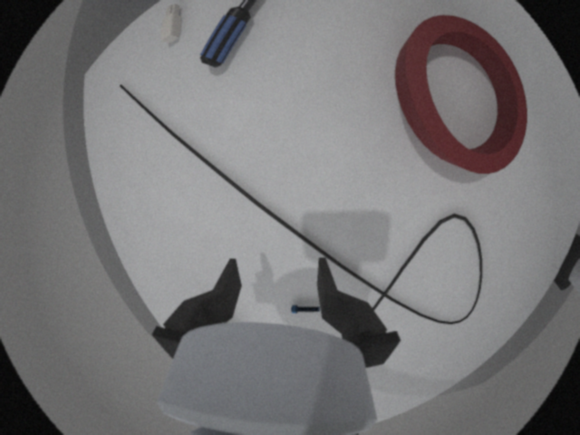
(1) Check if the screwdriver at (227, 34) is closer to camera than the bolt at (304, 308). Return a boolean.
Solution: True
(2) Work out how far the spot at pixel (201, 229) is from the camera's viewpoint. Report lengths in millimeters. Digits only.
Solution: 176
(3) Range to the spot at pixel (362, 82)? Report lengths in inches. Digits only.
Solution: 3.7
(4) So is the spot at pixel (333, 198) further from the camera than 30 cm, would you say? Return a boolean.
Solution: False
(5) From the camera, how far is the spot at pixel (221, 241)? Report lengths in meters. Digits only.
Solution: 0.175
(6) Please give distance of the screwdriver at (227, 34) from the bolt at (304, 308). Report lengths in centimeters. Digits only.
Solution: 23.7
